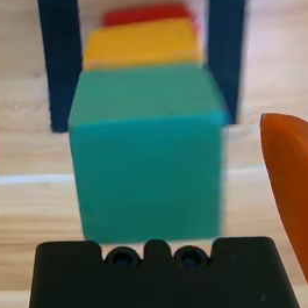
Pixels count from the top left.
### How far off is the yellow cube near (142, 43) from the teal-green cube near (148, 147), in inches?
Approx. 2.5 in.

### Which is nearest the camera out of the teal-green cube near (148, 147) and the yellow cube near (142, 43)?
The teal-green cube.

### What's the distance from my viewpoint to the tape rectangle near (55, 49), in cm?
Approx. 22.7 cm.

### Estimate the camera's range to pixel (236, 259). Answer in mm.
Approx. 80 mm.

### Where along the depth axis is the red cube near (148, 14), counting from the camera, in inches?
Approx. 8.7 in.

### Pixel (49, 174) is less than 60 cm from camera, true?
Yes.

